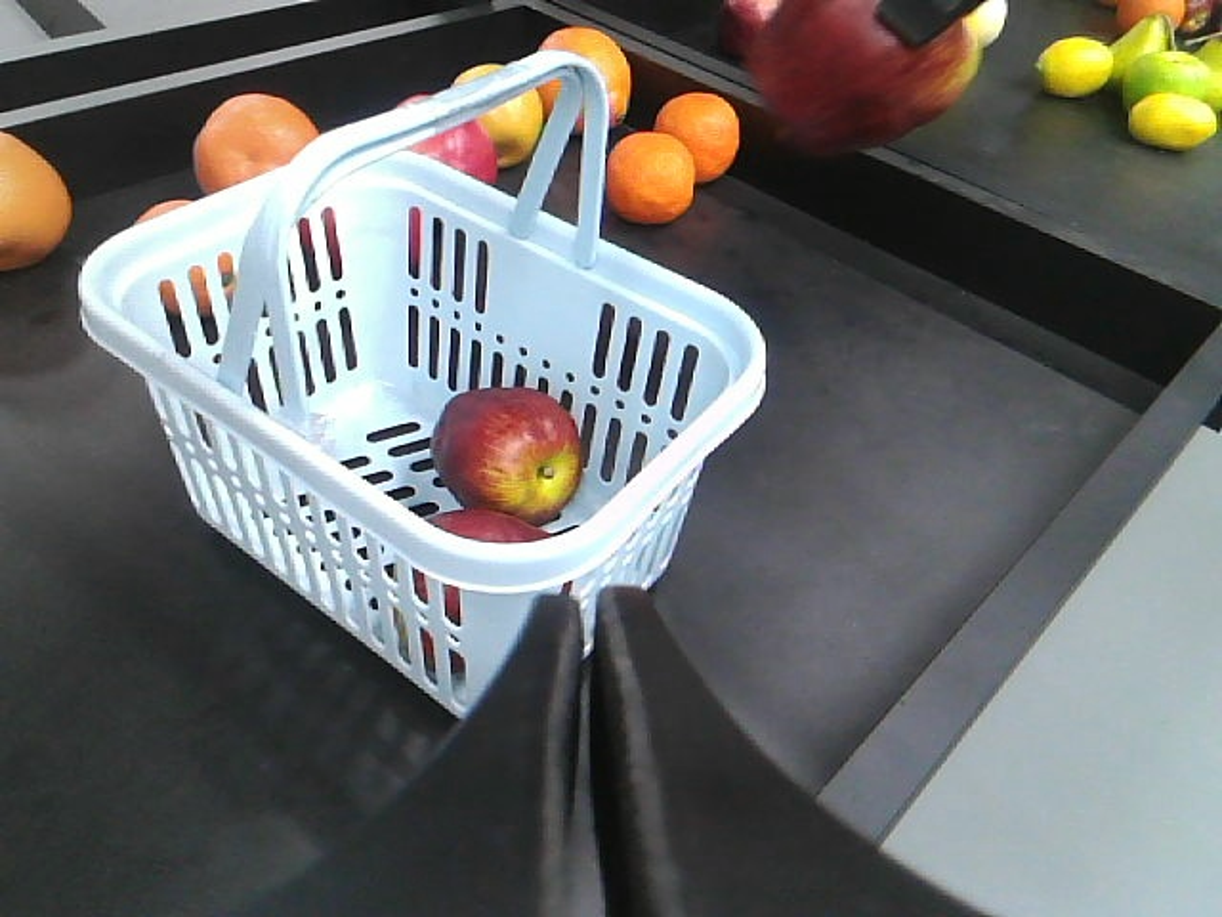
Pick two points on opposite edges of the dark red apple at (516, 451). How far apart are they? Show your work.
True span ≈ 8.0 cm
Opposite edges: (435, 432), (581, 467)
Apparent span = √((581 - 435)² + (467 - 432)²) = 150 px
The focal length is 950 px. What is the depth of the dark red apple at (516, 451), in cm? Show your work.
Distance = focal length × true span / apparent span = 950 × 8.0 / 150 = 50.7 cm
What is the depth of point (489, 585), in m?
0.326
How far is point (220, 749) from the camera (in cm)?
42.3
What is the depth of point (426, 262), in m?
0.532
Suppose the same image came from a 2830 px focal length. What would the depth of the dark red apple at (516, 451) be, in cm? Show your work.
Distance = focal length × true span / apparent span = 2830 × 8.0 / 150 = 150.9 cm
